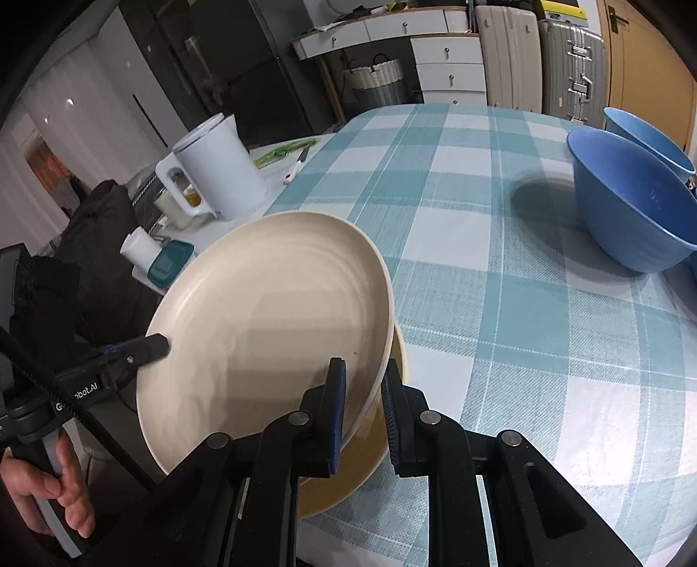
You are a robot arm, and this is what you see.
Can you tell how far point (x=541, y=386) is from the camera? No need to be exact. About 15 cm from the camera.
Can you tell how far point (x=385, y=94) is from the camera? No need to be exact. About 116 cm from the camera.
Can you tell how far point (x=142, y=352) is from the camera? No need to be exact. About 14 cm from the camera.
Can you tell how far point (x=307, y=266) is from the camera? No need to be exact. About 18 cm from the camera.
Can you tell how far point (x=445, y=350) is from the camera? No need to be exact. About 18 cm from the camera.
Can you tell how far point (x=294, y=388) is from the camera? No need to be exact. About 14 cm from the camera.
